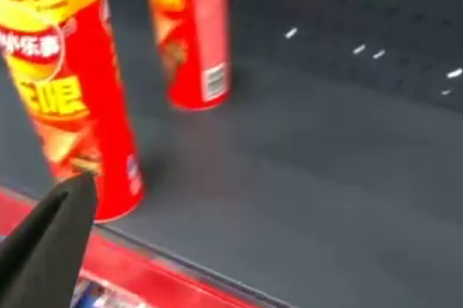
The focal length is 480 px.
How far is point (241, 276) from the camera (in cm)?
34.9
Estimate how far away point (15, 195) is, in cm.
41.8
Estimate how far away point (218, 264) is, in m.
0.36
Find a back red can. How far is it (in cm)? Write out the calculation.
Pixel: (188, 22)
Endpoints: (153, 27), (228, 21)
Size in the image = √((228 - 153)² + (27 - 21)²) = 75 px
Real size ≈ 6.8 cm
Distance = focal length × real size / size in the image = 480 × 6.8 / 75 = 43.5 cm
